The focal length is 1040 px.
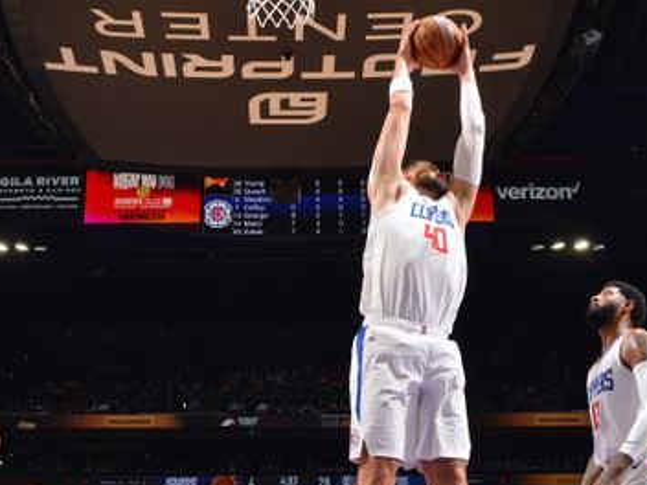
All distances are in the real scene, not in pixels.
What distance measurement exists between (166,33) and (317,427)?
2085 cm

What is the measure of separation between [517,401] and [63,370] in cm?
1624

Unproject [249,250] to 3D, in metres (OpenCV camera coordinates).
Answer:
(-2.00, 0.23, 27.84)

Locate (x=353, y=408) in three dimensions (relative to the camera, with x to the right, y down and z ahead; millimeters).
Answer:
(133, 733, 4541)

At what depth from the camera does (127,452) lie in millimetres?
36690

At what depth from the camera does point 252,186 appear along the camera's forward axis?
24244 millimetres

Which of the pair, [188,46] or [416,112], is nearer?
[188,46]

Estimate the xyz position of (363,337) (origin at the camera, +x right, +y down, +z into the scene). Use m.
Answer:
(0.17, 0.41, 4.51)

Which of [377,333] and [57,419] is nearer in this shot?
[377,333]

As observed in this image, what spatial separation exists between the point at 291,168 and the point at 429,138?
105 inches

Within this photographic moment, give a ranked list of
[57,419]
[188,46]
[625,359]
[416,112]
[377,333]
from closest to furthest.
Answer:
[377,333] → [625,359] → [188,46] → [416,112] → [57,419]

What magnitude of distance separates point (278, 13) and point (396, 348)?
1117cm

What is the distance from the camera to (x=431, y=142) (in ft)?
62.8

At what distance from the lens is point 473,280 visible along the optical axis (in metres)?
34.2

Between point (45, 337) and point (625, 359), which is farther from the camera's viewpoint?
point (45, 337)

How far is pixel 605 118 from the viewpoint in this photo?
27.1 metres

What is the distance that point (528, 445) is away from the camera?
120ft

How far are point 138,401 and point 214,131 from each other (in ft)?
66.2

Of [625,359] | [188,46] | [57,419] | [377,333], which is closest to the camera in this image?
[377,333]

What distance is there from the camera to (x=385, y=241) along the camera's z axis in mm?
4575

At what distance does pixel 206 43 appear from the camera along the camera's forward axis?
1509 cm

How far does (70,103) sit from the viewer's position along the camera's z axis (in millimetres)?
16227

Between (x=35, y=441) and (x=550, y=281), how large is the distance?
18480 millimetres
